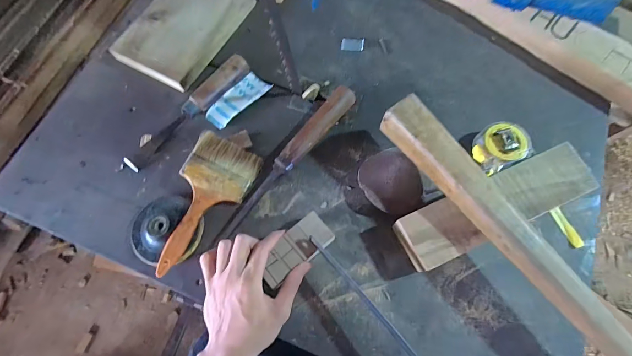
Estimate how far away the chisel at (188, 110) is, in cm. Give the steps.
Edge pixels: (125, 165), (245, 59)
Real span ≈ 23.5 cm
Apparent span = √((245 - 125)² + (165 - 59)²) = 160 px
Focal length ≈ 310 px
Distance from the camera = focal length · real span / apparent span = 310 · 23.5 / 160 = 45.5 cm
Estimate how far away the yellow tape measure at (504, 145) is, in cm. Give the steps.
Edge pixels: (472, 158), (526, 131)
Real span ≈ 8.2 cm
Apparent span = √((526 - 472)² + (158 - 131)²) = 60 px
Distance from the camera = focal length · real span / apparent span = 310 · 8.2 / 60 = 42.4 cm
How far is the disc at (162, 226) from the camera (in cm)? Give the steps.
Edge pixels: (131, 231), (203, 231)
Real span ≈ 9.3 cm
Apparent span = 203 - 131 = 72 px
Distance from the camera = focal length · real span / apparent span = 310 · 9.3 / 72 = 40.0 cm
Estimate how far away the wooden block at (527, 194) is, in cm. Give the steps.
Edge pixels: (404, 250), (583, 162)
Real span ≈ 24.8 cm
Apparent span = √((583 - 404)² + (250 - 162)²) = 199 px
Distance from the camera = focal length · real span / apparent span = 310 · 24.8 / 199 = 38.6 cm
